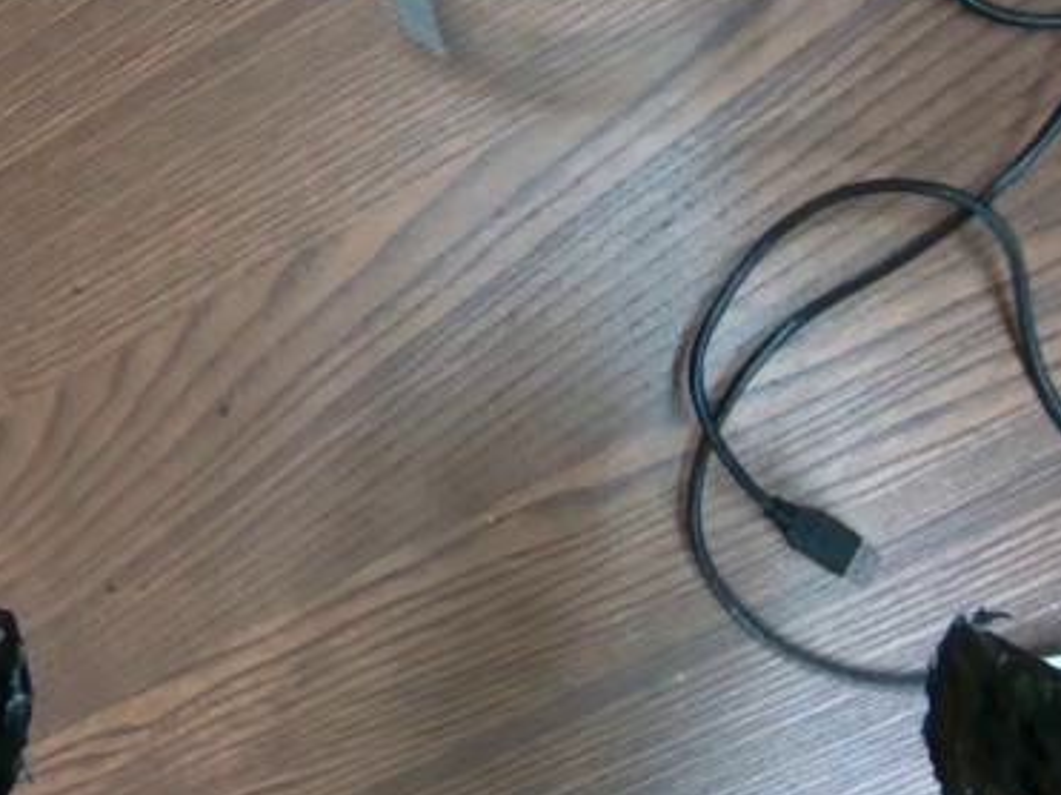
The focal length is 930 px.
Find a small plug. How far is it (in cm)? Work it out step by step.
Location: (816, 533)
Opposite edges: (776, 507), (873, 572)
Apparent size = √((873 − 776)² + (572 − 507)²) = 117 px
Real size ≈ 4.1 cm
Distance from the camera = focal length × real size ÷ apparent size = 930 × 4.1 ÷ 117 = 32.6 cm
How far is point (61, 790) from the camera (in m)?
0.364
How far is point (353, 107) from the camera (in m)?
0.358
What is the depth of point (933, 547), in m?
0.323
